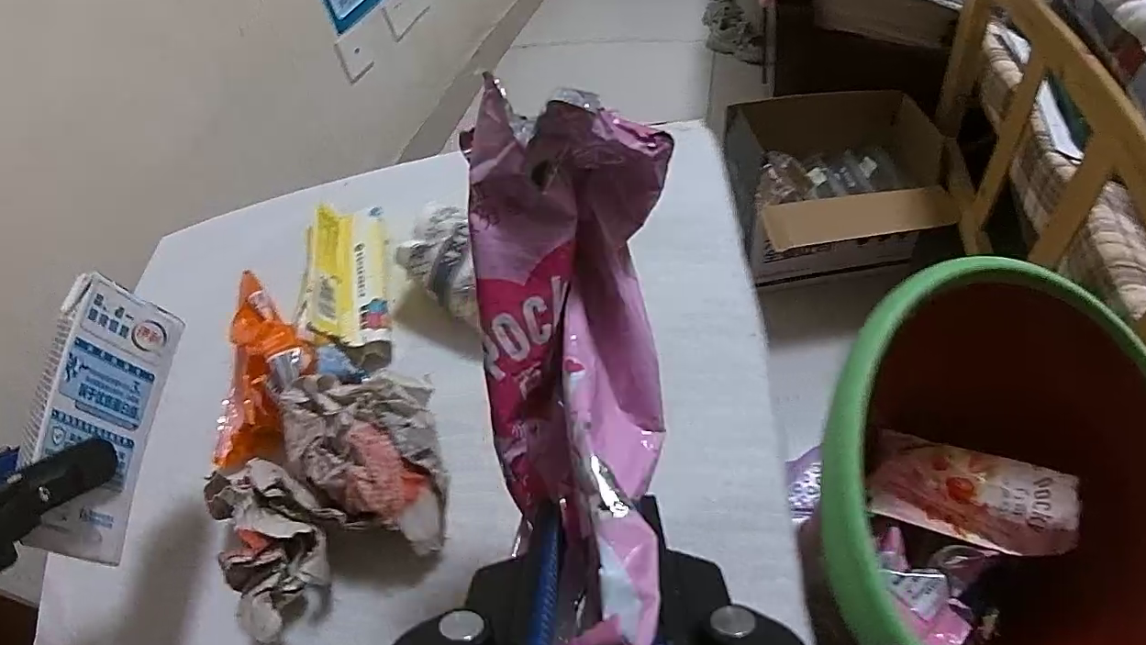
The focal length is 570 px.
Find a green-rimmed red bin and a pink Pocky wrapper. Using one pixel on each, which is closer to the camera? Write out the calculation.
Green-rimmed red bin: at (1022, 496), depth ≈ 29.0 cm
Pink Pocky wrapper: at (569, 368), depth ≈ 11.3 cm
Compare the depths: 11.3 < 29.0
Closer to the camera: pink Pocky wrapper
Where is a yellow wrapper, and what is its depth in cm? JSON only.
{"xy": [349, 281], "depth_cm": 31.7}
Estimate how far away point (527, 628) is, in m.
0.08
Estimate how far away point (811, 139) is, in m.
0.75
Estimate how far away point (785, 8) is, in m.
0.64
